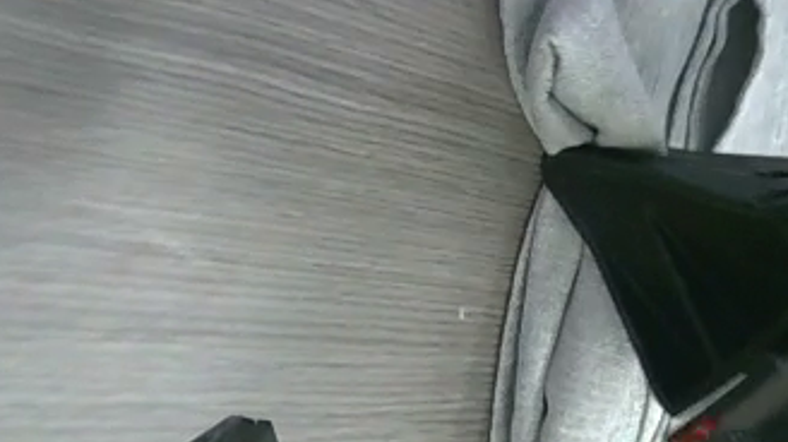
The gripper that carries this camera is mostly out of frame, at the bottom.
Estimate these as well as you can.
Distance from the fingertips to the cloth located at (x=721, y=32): 18 cm.
